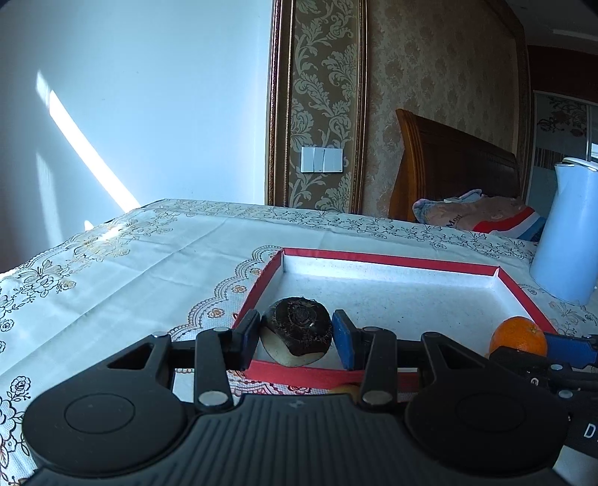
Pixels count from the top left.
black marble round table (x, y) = Not visible
table (x, y) = (157,254)
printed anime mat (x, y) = Printed anime mat not visible
